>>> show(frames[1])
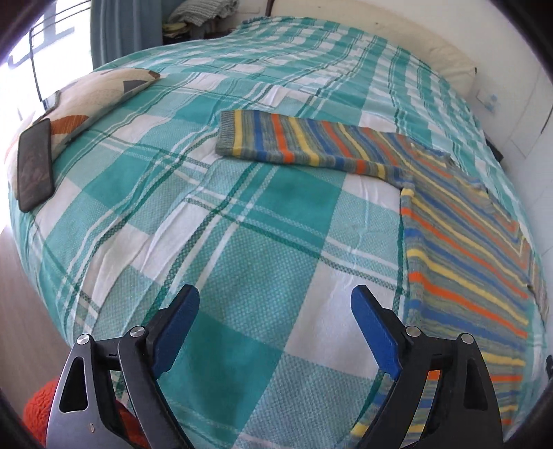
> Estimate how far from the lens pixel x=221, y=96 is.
0.305 m
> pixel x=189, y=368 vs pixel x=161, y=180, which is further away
pixel x=161, y=180
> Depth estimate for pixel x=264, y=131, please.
0.246 m
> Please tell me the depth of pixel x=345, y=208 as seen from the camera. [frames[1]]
0.207 m
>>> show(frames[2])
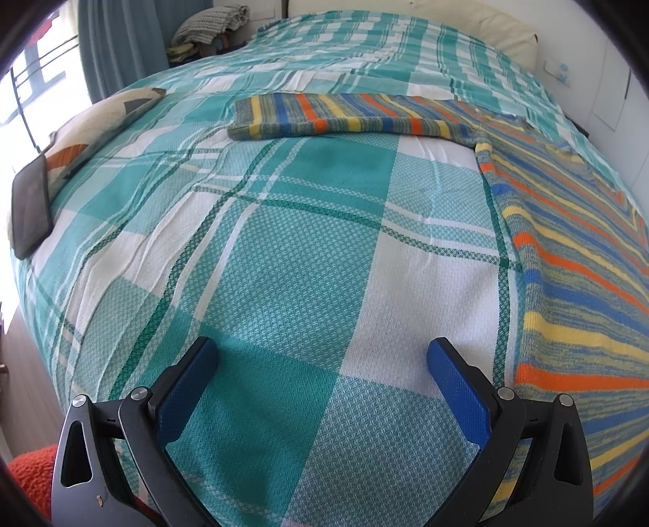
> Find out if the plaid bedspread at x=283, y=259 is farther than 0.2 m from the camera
no
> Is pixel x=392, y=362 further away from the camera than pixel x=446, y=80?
no
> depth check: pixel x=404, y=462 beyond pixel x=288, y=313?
no
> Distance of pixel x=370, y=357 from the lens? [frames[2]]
0.094 m
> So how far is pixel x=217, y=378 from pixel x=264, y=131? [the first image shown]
0.259 m
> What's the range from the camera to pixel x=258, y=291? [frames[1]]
0.150 m
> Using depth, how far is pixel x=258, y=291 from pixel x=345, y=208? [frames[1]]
0.121 m
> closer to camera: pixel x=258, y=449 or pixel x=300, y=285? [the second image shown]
pixel x=258, y=449
